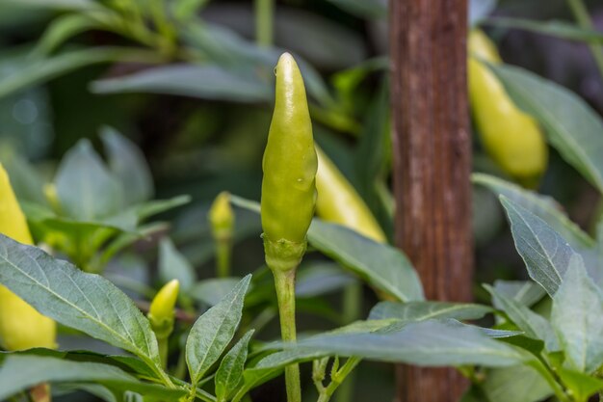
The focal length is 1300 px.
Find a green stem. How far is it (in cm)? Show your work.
Pixel: (223, 257)
Opposite edges: (222, 277), (223, 239)
Size in pixels = sqrt((223 - 222)**2 + (277 - 239)**2) = 38 px
Real size ~ 1.2 cm
Depth = focal length * real size / size in pixels = 1300 * 1.2 / 38 = 41.1 cm
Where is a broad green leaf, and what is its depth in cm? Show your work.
Pixel: (418, 345)
Opposite edges: (258, 364), (526, 357)
Size in pixels = sqrt((526 - 258)**2 + (364 - 357)**2) = 268 px
Real size ~ 4.9 cm
Depth = focal length * real size / size in pixels = 1300 * 4.9 / 268 = 23.8 cm
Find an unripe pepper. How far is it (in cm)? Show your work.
Pixel: (288, 171)
Opposite edges: (284, 269), (292, 57)
Size in pixels = sqrt((292 - 284)**2 + (269 - 57)**2) = 212 px
Real size ~ 4.5 cm
Depth = focal length * real size / size in pixels = 1300 * 4.5 / 212 = 27.6 cm
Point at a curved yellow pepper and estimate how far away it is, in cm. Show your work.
Pixel: (503, 119)
Opposite edges: (470, 34), (532, 184)
Size in pixels = sqrt((532 - 470)**2 + (184 - 34)**2) = 162 px
Real size ~ 5.2 cm
Depth = focal length * real size / size in pixels = 1300 * 5.2 / 162 = 41.7 cm
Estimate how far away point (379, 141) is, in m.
0.431
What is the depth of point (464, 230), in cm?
35.3
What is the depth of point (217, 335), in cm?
27.5
